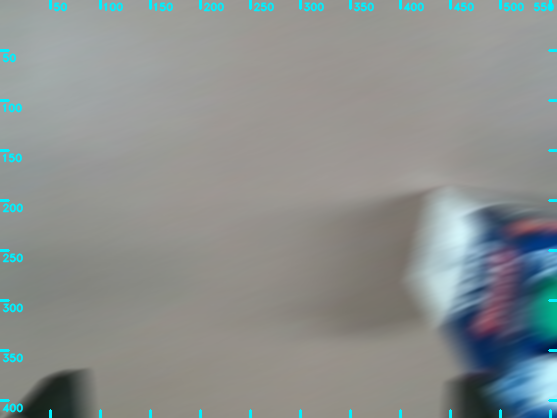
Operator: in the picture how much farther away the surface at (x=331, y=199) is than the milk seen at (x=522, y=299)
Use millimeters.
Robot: Around 181 mm deeper.
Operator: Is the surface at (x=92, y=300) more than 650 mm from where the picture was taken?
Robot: No
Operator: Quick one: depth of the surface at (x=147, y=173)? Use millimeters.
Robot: I'd say 481 mm.
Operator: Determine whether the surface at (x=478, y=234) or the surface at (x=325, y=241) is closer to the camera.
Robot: Should be the surface at (x=478, y=234).
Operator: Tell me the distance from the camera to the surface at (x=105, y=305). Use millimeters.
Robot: It's 502 mm away.
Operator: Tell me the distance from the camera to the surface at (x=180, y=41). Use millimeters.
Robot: Maybe 462 mm.
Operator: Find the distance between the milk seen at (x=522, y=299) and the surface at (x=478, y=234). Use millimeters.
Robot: About 64 mm apart.
